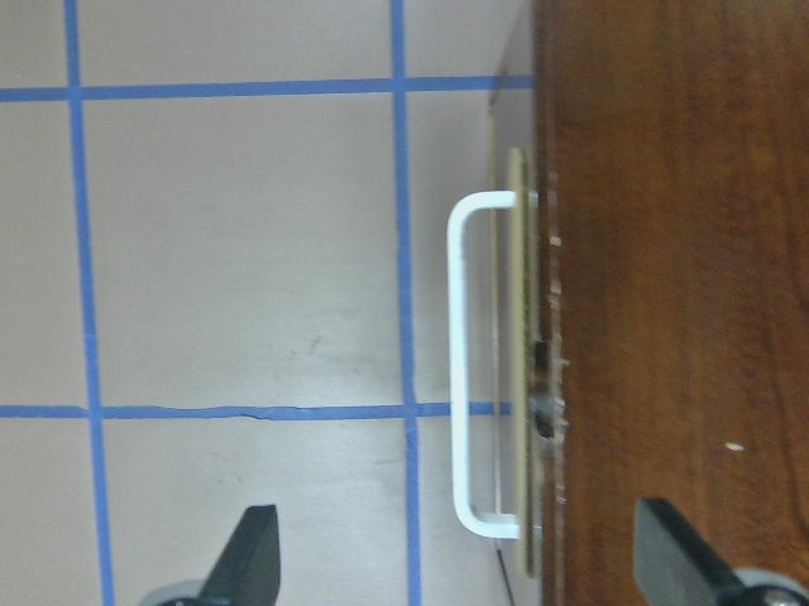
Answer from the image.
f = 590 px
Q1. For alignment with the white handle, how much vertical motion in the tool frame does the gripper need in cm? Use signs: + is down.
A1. 7.9

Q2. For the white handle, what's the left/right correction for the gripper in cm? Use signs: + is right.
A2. 2.9

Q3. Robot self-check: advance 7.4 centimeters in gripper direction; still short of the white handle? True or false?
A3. true

